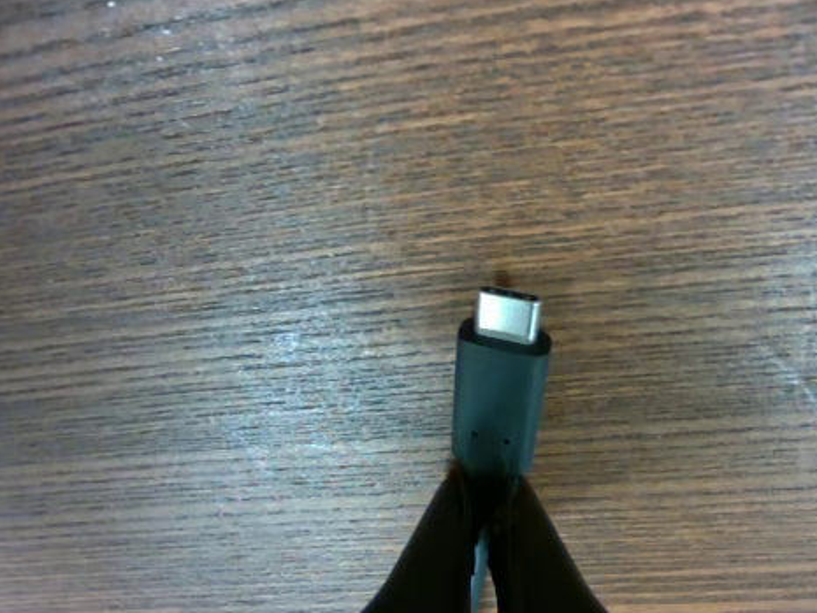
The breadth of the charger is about 0.012 metres.
